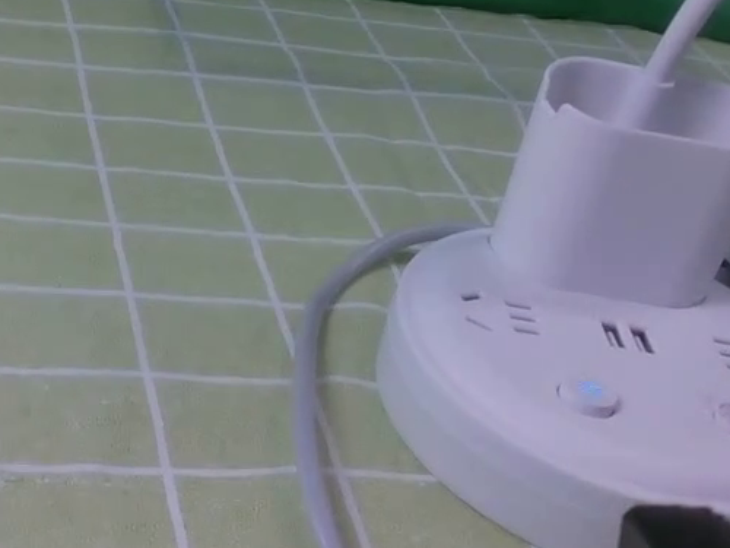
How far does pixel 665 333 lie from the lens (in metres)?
0.396

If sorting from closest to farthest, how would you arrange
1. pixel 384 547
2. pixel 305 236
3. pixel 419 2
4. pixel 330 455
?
pixel 384 547 → pixel 330 455 → pixel 305 236 → pixel 419 2

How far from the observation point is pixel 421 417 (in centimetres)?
36.3

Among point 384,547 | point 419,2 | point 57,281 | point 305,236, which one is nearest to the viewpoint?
point 384,547

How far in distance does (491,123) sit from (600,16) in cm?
15.3

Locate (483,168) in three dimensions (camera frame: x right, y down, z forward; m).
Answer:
(0.047, -0.042, 0.527)

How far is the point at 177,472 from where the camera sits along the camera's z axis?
337mm

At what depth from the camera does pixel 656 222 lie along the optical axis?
0.393m

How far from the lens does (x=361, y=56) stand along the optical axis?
590mm

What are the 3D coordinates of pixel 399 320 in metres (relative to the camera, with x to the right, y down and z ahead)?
(0.010, 0.013, 0.382)

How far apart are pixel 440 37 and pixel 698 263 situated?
0.258 metres

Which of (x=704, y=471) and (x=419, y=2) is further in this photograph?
(x=419, y=2)

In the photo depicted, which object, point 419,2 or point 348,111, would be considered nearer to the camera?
point 348,111

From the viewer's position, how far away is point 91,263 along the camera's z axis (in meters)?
0.407

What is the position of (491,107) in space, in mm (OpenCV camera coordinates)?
(54, -72, 577)

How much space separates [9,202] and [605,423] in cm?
20.2

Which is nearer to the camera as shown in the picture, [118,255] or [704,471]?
[704,471]

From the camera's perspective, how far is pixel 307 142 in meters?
0.510

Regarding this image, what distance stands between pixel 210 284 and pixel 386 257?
6.6cm

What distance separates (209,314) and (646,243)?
0.429ft

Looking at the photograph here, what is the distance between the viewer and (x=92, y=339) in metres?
0.375

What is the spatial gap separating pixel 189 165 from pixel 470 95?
159mm

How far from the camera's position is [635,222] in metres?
0.392
